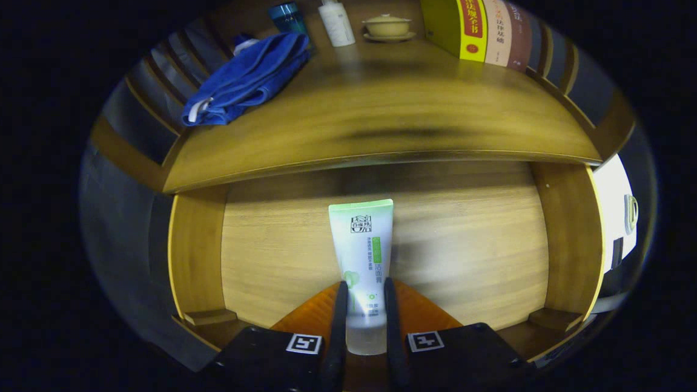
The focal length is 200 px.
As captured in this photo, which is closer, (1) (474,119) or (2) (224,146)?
(1) (474,119)

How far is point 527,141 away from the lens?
10.0 centimetres

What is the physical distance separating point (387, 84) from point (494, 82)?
122 millimetres

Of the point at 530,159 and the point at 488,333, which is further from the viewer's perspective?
the point at 530,159

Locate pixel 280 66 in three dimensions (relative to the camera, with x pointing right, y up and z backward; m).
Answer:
(-0.085, 0.175, -0.174)

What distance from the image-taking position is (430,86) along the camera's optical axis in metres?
0.144

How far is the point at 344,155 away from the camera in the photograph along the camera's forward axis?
13.0 cm

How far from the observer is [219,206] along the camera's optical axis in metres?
0.290

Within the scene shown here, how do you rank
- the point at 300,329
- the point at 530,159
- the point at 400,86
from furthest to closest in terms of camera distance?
the point at 400,86 > the point at 530,159 > the point at 300,329

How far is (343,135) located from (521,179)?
25.2 cm

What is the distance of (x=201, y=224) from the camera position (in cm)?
24.4

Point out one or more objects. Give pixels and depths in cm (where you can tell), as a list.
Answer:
- drawer (197, 252)
- countertop (397, 107): 13.8 cm
- small yellowish lidded bowl (387, 26)
- white pump bottle (335, 20)
- facial cleanser tube (362, 247)
- blue towel (246, 80): 16.0 cm

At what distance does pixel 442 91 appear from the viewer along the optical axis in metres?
0.138

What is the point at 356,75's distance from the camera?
177mm

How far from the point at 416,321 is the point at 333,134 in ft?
0.475

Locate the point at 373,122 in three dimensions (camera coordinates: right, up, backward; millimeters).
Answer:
(17, 63, -137)

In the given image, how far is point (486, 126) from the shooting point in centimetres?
11.3

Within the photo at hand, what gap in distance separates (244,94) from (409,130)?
175 mm
